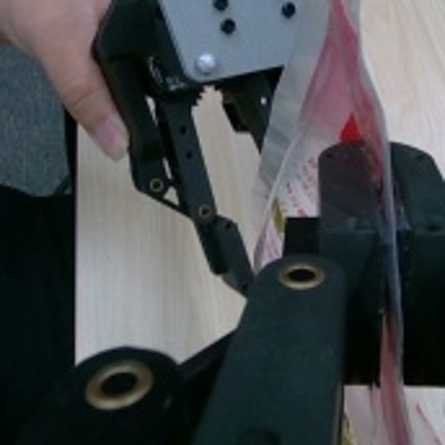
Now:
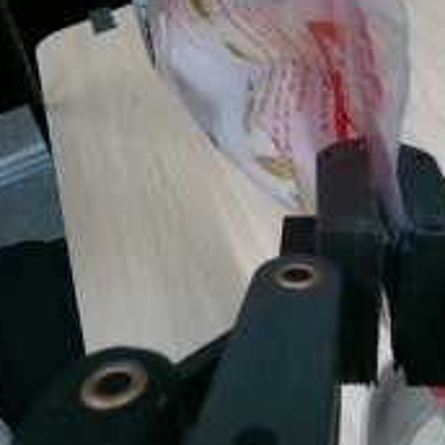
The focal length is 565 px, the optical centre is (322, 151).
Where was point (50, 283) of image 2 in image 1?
[41, 262]
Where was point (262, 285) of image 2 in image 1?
on the gripper
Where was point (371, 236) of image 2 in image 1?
on the gripper
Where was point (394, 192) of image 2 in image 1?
on the gripper
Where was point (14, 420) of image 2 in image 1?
out of view
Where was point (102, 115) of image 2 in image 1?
hidden
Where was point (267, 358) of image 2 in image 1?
on the gripper
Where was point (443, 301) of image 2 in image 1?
on the gripper
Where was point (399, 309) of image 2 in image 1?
on the gripper
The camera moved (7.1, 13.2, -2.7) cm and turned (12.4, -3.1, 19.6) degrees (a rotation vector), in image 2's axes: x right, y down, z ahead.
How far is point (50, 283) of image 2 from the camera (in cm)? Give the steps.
In image 1: (41, 262)
Lens distortion: small
With the camera's turn undone = (41, 262) rotated by (-12.4, 3.1, -19.6) degrees = (133, 482)
Disparity in y = 482 − 283 = 199 px
Pixels from centre = 482 − 151 = 331 px
Depth = (focal length × move down − pixels from centre × move ahead) ÷ disparity = (565 × 13.2 − 331 × (-2.7)) ÷ 199 = (7458 − (-893.7)) ÷ 199 = 8351.7 ÷ 199 = 42.0 cm
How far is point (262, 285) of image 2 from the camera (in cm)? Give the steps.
In image 1: it moves with the camera, so can't triangulate
Depth ≈ 6.9 cm
